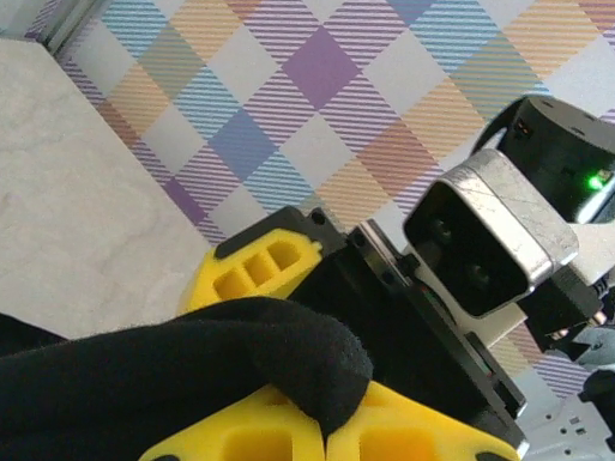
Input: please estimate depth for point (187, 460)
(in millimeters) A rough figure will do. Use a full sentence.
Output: The estimated depth of point (187, 460) from the camera is 62 mm.
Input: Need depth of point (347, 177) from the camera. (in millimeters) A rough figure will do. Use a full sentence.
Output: The camera is separated from point (347, 177) by 733 mm.
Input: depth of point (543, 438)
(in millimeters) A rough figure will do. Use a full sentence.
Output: The estimated depth of point (543, 438) from the camera is 440 mm.
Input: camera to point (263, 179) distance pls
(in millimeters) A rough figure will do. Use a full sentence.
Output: Point (263, 179) lies at roughly 770 mm from the camera.
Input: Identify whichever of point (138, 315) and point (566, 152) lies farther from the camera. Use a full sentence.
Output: Of point (138, 315) and point (566, 152), the one farther from the camera is point (138, 315).
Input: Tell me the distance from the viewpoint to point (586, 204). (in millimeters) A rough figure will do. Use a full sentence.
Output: The depth of point (586, 204) is 204 mm.
